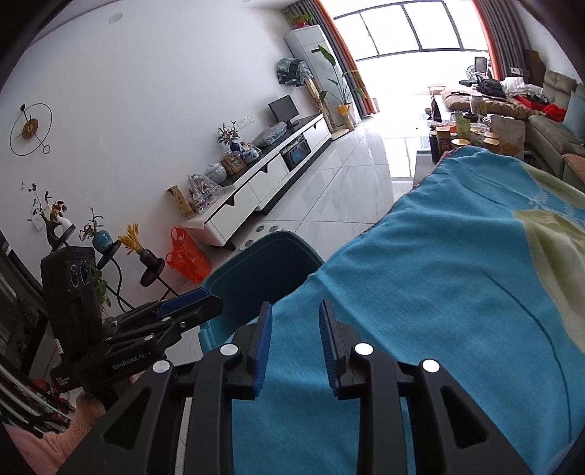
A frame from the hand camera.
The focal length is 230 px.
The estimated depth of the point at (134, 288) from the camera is 1.36 metres.
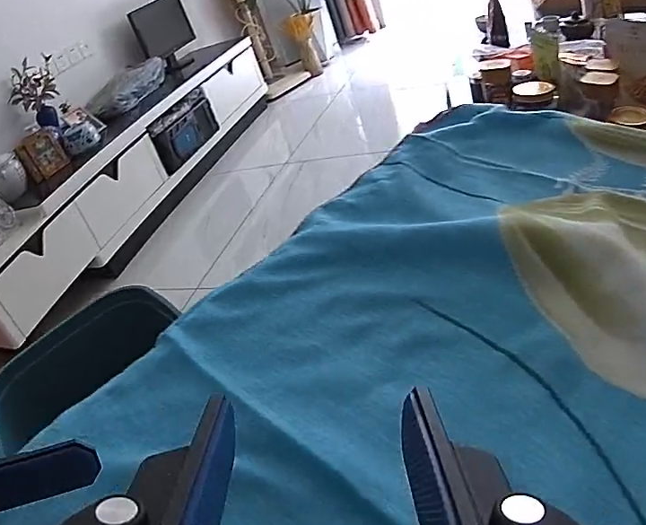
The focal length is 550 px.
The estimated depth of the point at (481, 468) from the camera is 0.09 metres.
